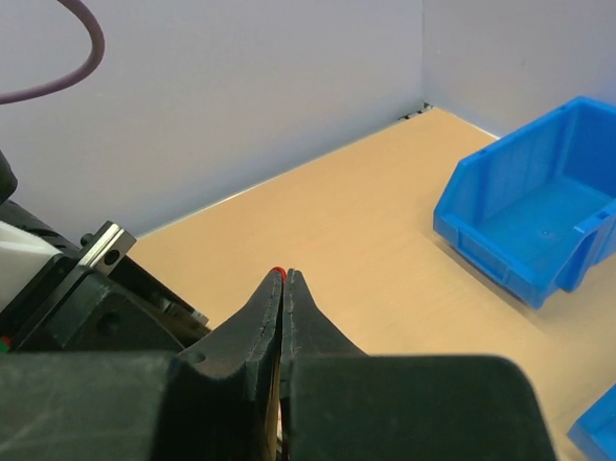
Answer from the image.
* **distance camera to the spot at (428,64) (millimeters):** 757
* **camera proximity the spot at (323,278) vs the spot at (348,124):** spot at (323,278)
* **closest between the spot at (115,142) and the spot at (551,43):** spot at (551,43)
* **point-to-point distance the spot at (348,124)–the spot at (428,64) (millimeters):** 181
* **the spot at (454,66) depth (millimeters):** 703
* **the spot at (141,171) distance from viewpoint (millimeters):** 651
* **spatial distance the spot at (115,142) to the spot at (141,171) (millimeters):** 62
